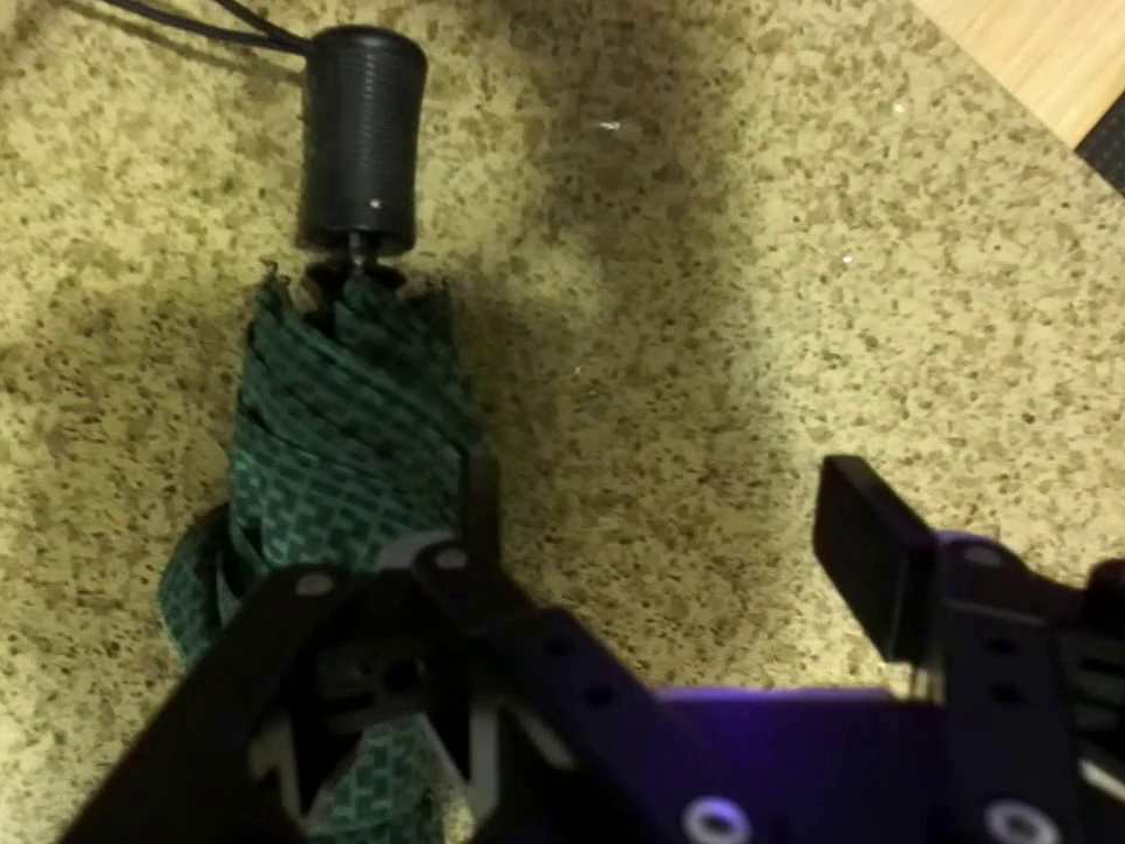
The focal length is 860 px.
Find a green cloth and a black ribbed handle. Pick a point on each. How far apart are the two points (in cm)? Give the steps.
Green cloth: pixel (356, 431), depth ≈ 21.7 cm
Black ribbed handle: pixel (367, 62), depth ≈ 22.1 cm
Offset across the image ≈ 9.5 cm
Depth offset = 22.1 - 21.7 = 0.4 cm
Total distance = √(offset across the image² + depth offset²) = √(9.5² + 0.4²) = 9.5 cm
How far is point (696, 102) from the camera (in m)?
0.278
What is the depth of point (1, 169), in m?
0.266
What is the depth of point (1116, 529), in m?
0.288
